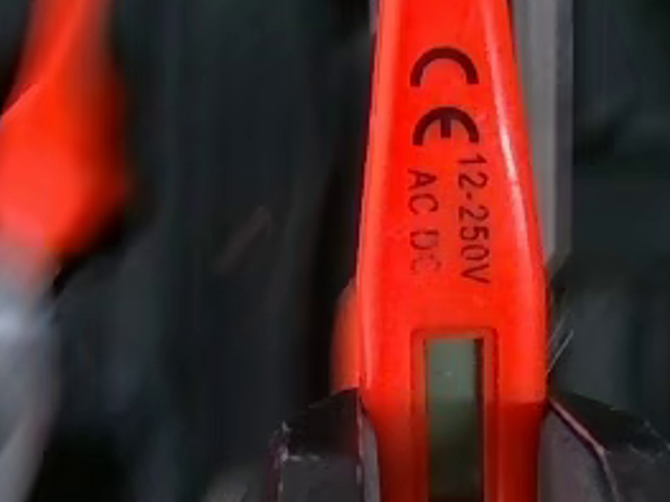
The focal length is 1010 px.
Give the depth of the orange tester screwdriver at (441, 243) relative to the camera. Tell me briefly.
Somewhere near 9.0 cm.
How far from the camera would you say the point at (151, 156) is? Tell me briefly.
I'd estimate 14.6 cm.
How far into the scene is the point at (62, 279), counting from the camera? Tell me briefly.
14.6 cm from the camera.
